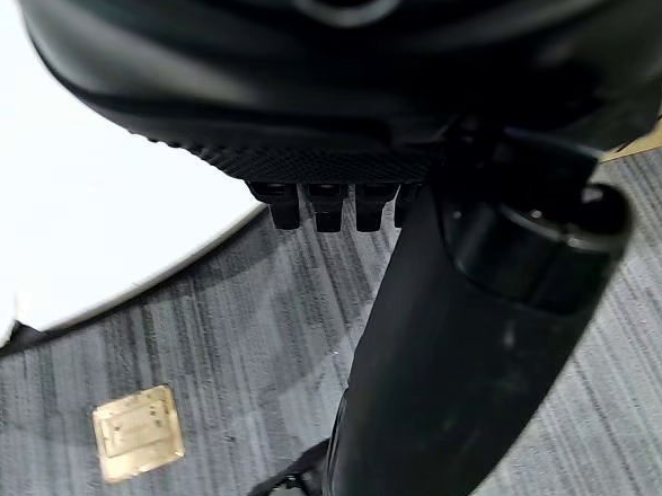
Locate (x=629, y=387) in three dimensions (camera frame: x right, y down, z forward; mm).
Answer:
(540, 251, 565)

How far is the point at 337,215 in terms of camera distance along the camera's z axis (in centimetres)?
15.4

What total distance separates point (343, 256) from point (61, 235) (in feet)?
1.513

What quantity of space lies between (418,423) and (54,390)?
0.742 m

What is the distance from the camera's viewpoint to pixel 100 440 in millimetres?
564

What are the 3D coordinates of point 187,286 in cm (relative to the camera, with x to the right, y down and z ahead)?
(-26.3, 7.3, 65.2)

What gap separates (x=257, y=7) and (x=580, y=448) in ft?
2.449

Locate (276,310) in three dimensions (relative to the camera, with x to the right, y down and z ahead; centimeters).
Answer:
(-9.8, 11.6, 63.2)

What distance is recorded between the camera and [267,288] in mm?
647

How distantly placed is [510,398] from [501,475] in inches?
24.74

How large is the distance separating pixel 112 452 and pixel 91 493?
62mm

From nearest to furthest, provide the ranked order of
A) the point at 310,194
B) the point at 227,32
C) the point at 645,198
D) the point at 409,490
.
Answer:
the point at 227,32, the point at 409,490, the point at 310,194, the point at 645,198

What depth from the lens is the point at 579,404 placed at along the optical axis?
55.6cm

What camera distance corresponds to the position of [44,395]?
0.591 metres

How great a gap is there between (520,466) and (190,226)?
24.24 inches

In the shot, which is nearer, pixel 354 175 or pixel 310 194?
pixel 354 175

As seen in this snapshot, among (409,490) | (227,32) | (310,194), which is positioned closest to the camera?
(227,32)

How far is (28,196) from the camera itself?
0.274 m

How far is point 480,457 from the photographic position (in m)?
0.063

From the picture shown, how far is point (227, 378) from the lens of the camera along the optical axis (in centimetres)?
59.3

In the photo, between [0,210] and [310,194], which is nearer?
[310,194]

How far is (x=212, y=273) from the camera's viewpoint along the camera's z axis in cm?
66.0

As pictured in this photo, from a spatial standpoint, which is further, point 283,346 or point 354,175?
point 283,346
